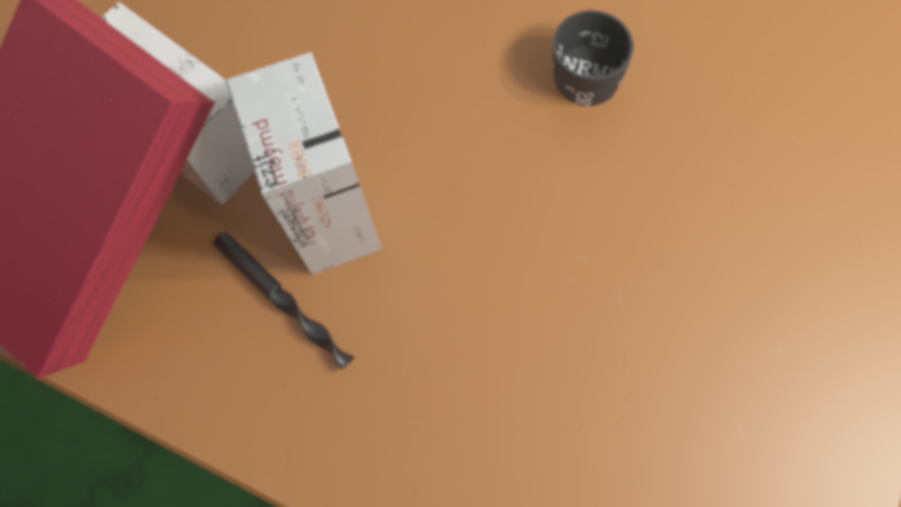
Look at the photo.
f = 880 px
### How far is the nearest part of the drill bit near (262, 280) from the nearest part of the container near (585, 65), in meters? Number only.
0.17

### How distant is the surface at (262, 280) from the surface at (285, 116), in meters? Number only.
0.11

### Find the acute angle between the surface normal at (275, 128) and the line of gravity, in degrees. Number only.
0

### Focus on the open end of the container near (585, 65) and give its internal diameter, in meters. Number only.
0.04

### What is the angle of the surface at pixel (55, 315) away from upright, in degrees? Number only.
56

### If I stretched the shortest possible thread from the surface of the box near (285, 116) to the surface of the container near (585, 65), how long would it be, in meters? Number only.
0.11

